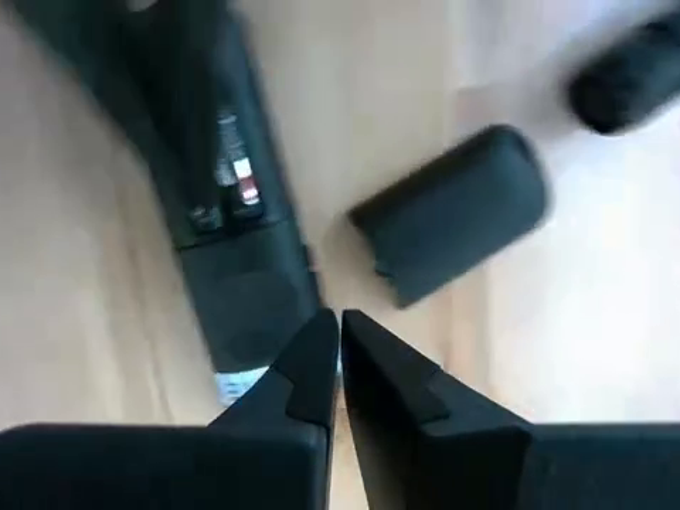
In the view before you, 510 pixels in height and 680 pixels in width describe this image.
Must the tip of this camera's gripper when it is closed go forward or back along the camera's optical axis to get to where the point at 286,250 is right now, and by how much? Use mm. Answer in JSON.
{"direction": "forward", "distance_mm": 32}

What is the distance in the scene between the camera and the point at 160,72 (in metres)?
0.127

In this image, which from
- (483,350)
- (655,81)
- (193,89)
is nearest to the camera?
(193,89)

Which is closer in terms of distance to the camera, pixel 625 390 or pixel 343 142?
pixel 343 142

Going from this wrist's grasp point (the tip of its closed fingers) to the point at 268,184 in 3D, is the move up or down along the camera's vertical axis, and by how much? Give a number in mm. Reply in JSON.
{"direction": "up", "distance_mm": 40}

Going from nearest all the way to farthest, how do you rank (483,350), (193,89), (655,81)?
(193,89)
(655,81)
(483,350)

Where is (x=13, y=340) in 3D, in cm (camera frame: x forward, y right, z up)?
(14.6, -11.0, -2.9)

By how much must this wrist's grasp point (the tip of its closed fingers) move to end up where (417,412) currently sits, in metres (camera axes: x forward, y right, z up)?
(-0.048, 0.008, -0.002)

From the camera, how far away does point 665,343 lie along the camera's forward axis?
0.200 metres

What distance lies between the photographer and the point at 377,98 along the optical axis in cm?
15.8

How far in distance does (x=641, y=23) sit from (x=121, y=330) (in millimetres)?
213

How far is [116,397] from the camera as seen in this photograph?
0.514 feet

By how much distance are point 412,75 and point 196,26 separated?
7.3cm

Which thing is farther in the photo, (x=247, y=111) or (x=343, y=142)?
(x=343, y=142)

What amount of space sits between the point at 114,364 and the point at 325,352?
0.108 meters

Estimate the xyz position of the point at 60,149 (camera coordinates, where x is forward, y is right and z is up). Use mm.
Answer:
(139, -89, 34)

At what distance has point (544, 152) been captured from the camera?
0.174 metres

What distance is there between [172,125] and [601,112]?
0.455 ft

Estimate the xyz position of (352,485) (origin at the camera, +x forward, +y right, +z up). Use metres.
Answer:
(0.181, 0.004, -0.091)

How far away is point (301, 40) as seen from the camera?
149 mm

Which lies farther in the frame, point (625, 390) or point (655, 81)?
point (625, 390)

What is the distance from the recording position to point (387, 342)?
0.087 metres

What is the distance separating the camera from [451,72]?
16.1cm

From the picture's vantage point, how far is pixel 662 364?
0.663 feet

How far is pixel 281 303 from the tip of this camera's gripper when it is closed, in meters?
0.038

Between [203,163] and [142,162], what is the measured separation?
0.028 m

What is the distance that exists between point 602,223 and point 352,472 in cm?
13.7
